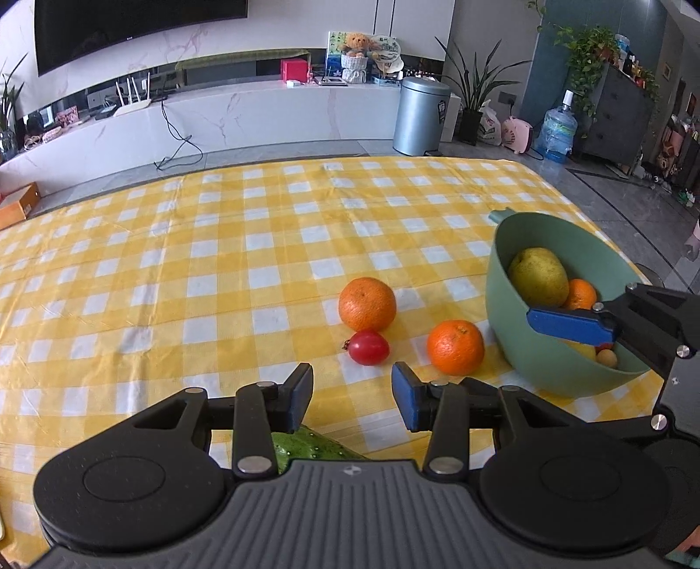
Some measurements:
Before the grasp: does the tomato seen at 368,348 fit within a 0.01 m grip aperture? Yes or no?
no
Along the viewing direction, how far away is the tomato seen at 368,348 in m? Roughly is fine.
approximately 0.24 m
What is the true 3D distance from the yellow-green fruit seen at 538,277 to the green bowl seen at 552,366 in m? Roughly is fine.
approximately 0.11 m
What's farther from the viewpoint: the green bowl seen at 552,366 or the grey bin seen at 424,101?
the grey bin
